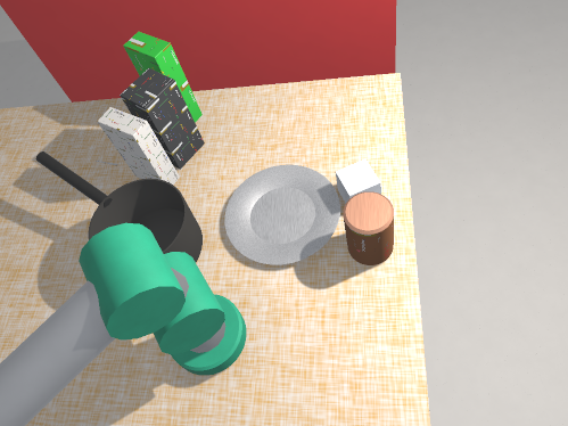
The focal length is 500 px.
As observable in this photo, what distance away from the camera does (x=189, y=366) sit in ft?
2.432

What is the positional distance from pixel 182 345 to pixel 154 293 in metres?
0.147

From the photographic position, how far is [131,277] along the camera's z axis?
0.538m

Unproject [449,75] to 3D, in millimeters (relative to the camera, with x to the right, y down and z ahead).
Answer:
(705, -587, 2165)

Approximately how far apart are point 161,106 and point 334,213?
0.354 meters

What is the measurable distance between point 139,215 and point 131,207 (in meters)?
0.030

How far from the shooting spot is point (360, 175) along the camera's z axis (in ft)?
2.761

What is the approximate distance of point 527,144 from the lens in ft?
6.283

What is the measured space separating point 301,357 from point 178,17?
0.973 metres

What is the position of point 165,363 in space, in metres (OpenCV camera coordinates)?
(-0.186, 0.236, 0.786)

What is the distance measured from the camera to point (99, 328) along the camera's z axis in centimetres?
55.1

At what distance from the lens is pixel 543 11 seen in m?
2.268

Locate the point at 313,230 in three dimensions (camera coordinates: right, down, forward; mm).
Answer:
(50, 30, 858)

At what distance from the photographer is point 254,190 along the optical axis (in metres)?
0.921

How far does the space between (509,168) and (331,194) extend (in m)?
1.248

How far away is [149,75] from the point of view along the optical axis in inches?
34.99

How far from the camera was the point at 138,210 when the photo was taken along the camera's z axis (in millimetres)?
926

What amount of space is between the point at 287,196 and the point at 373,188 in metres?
0.161
